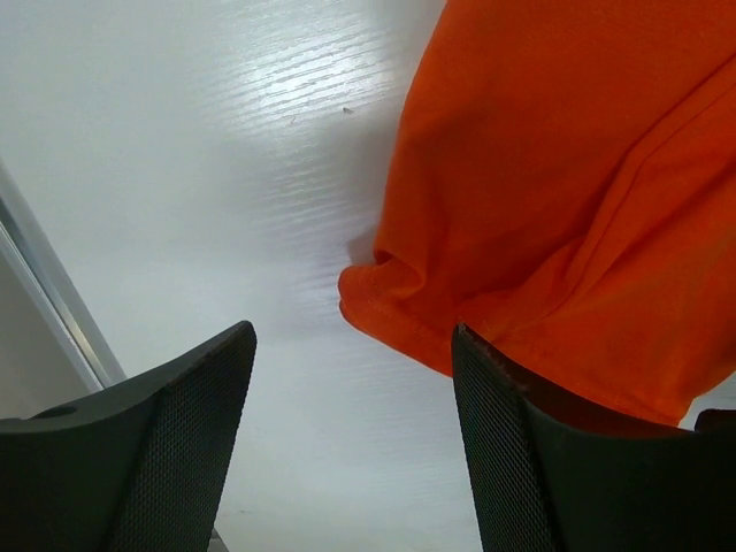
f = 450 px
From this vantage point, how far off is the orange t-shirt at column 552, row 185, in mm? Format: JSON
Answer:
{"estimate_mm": 172}
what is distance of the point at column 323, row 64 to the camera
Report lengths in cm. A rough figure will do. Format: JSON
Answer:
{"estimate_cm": 16}
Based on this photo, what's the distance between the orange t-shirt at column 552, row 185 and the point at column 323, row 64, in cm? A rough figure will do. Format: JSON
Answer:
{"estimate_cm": 10}
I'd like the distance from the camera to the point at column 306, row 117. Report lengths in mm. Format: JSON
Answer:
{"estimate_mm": 172}
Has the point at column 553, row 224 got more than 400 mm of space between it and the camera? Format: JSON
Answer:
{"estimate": false}
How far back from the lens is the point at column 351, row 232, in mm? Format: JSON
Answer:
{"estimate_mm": 191}
